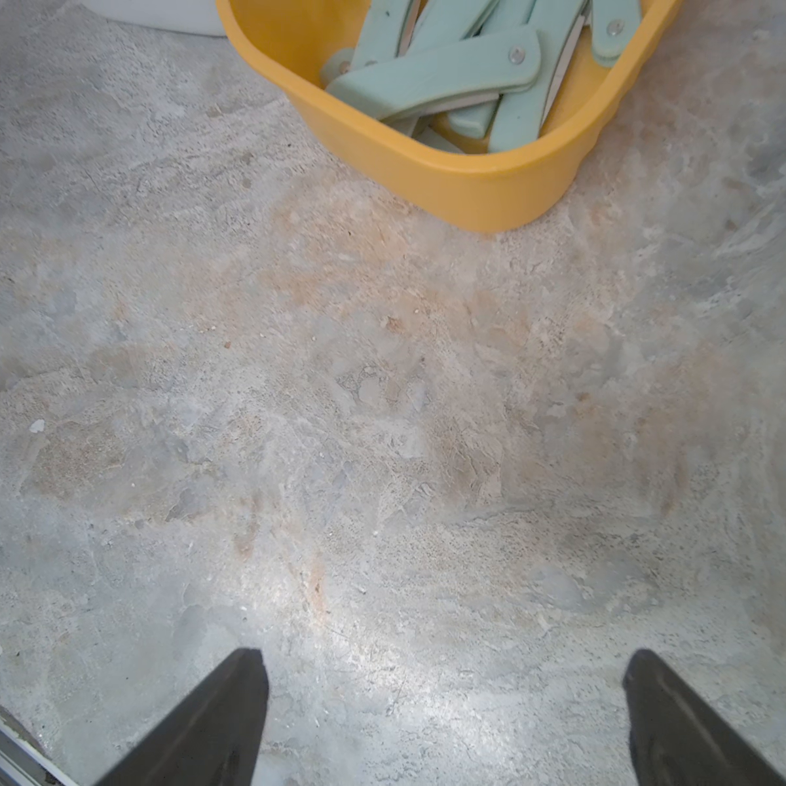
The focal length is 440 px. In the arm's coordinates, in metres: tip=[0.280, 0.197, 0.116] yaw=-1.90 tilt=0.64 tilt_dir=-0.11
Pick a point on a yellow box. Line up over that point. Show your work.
Yellow box: pixel (483, 192)
Spot straight below the gripper: (481, 576)
Gap right in the image ≈ 0.006 m
Gap up in the image ≈ 0.136 m
Image right, in the arm's axes = (cos(yaw), sin(yaw)) = (cos(-1.90), sin(-1.90)) = (-0.323, -0.946)
Image up, in the arm's axes = (-sin(yaw), cos(yaw)) = (0.946, -0.323)
Move = gap right × image right + gap up × image up = 0.006 × (-0.323, -0.946) + 0.136 × (0.946, -0.323) = (0.127, -0.050) m
Goal = tip + move = (0.280, 0.197) + (0.127, -0.050) = (0.407, 0.147) m
Distance to move = √(0.127² + (-0.050)²) = 0.136 m
Lined up before moving (within 0.02 m)? 0.136 ≥ 0.02, so no
